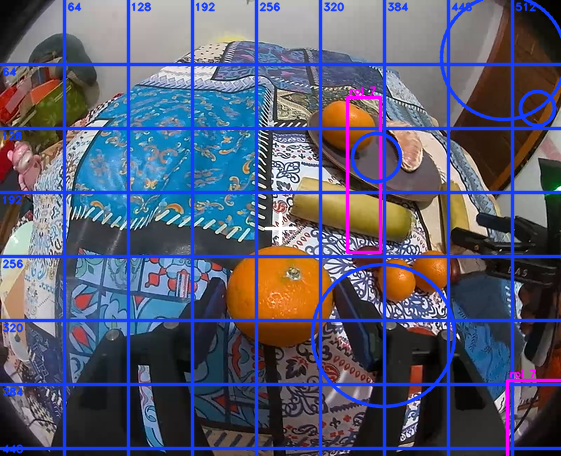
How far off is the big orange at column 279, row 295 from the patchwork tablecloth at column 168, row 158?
18.0 cm.
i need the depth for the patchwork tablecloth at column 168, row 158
19.2 cm.
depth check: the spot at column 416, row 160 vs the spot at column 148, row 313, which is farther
The spot at column 416, row 160.
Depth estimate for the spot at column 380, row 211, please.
16.8 cm.
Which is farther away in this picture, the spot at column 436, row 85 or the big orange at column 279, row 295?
The spot at column 436, row 85.
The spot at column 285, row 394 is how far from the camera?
9.9 cm.
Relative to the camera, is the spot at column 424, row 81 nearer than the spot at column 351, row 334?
No.
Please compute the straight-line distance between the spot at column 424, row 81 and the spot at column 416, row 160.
173.6 cm.
